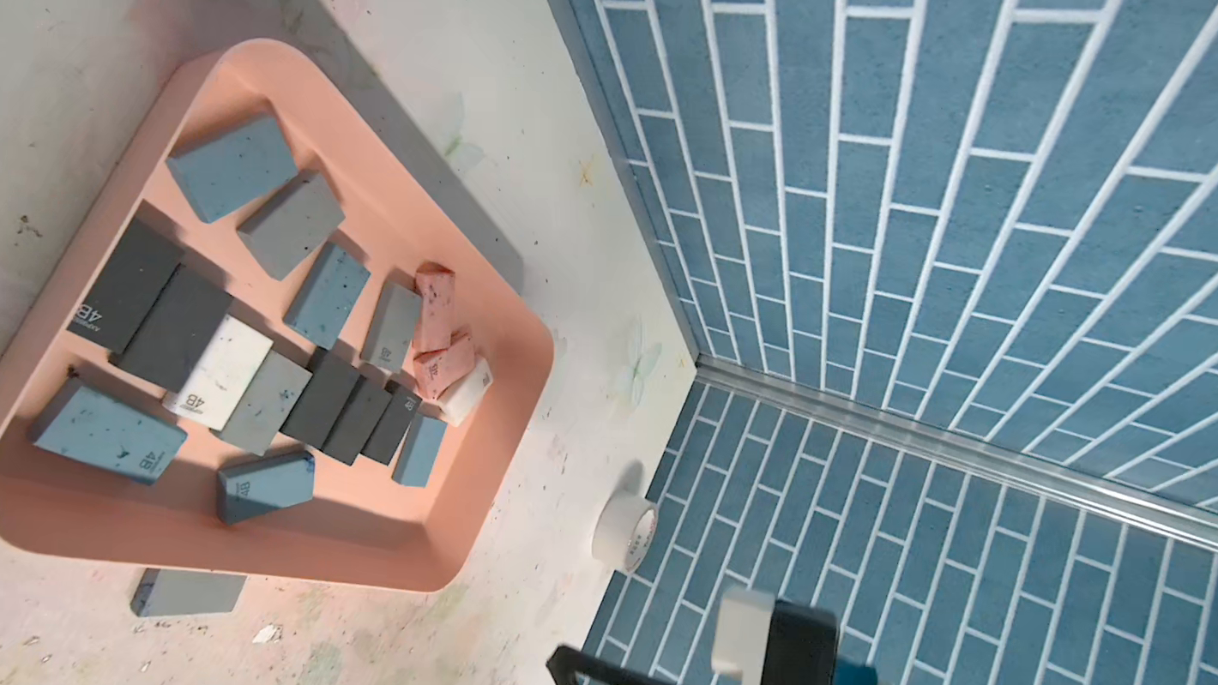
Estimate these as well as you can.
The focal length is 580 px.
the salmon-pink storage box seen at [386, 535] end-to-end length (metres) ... 0.271
